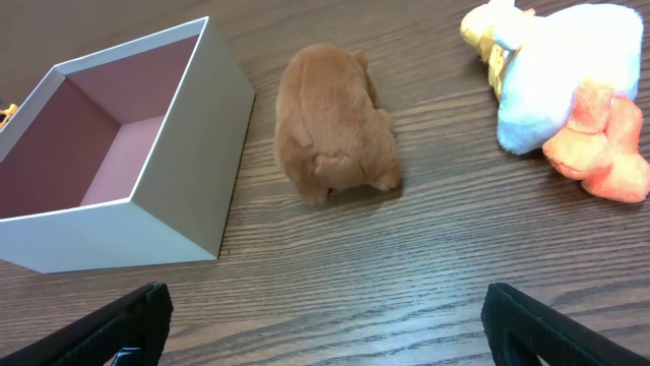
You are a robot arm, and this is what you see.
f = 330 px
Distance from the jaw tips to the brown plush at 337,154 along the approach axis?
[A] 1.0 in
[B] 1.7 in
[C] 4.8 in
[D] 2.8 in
[C] 4.8 in
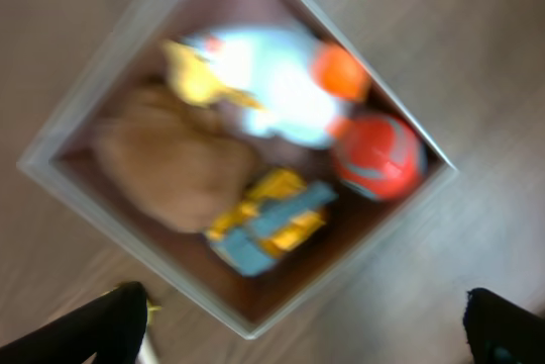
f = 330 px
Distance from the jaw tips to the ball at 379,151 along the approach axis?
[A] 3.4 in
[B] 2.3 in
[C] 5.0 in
[C] 5.0 in
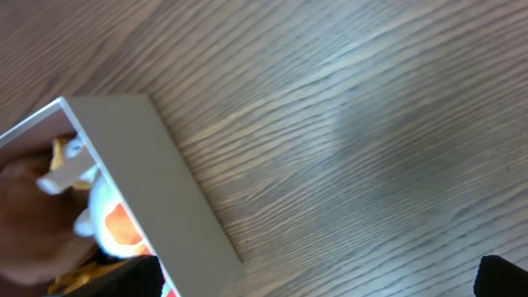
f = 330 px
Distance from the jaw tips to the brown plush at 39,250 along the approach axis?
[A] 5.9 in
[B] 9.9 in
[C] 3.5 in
[A] 5.9 in
